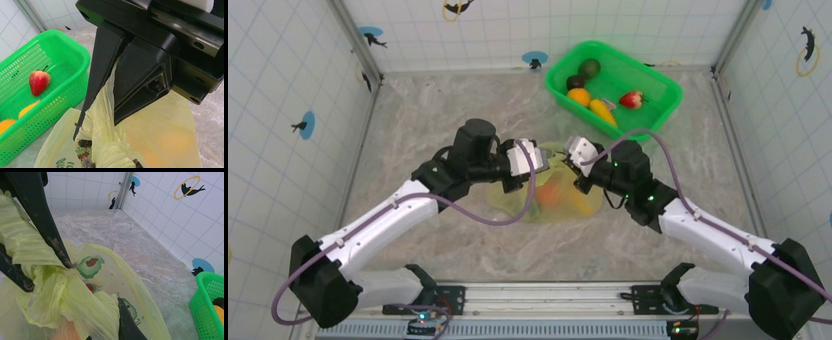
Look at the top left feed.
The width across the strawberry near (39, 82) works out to 5 centimeters.
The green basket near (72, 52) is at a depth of 48 centimeters.
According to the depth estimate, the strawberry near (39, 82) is 51 centimeters from the camera.
